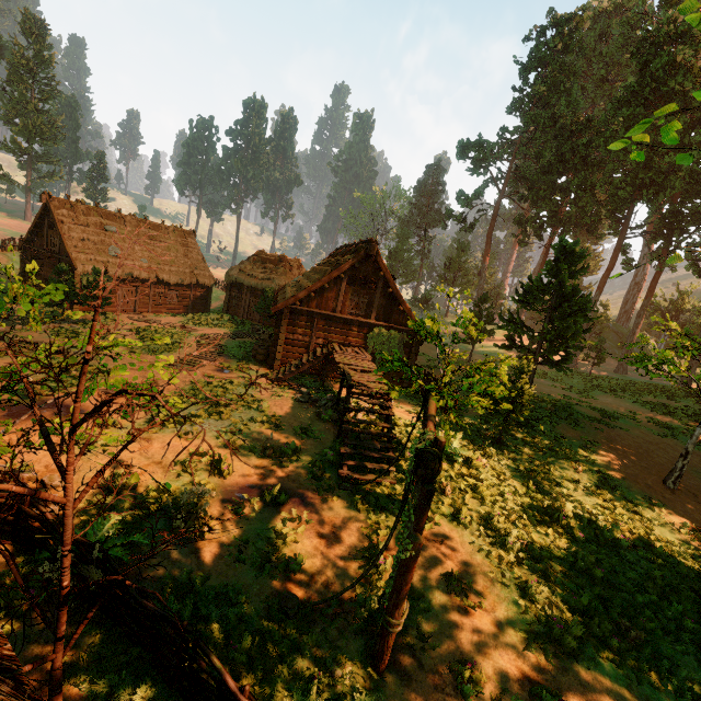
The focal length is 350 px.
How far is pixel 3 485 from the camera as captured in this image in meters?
2.65

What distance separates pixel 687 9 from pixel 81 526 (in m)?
11.3

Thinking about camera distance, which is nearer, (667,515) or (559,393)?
(667,515)

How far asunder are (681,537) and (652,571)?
3334mm

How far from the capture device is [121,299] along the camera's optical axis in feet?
93.9

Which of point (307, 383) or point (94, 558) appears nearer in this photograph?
point (94, 558)

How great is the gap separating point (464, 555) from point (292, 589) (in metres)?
4.00

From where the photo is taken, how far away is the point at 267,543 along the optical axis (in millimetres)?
7508

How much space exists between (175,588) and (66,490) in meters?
4.02

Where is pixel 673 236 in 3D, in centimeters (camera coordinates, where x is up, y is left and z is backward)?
(1041, -2933, -3188)

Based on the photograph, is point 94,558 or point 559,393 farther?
point 559,393

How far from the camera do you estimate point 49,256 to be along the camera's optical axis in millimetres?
25312

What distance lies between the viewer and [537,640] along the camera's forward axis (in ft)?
21.0

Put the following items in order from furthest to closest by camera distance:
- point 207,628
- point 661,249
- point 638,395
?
point 661,249 > point 638,395 > point 207,628

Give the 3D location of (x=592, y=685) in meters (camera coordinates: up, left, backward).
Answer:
(-5.57, -4.02, -5.83)

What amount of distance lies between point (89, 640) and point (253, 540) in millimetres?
3016

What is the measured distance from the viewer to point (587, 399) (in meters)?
24.6

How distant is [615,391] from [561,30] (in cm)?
3980

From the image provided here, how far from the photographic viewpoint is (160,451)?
9.75 metres

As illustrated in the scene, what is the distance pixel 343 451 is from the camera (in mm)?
10445

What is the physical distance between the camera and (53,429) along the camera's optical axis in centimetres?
502

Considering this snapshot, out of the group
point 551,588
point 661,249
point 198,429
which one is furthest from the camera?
point 661,249

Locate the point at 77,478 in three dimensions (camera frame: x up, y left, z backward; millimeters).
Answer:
(-2938, 6292, -8070)
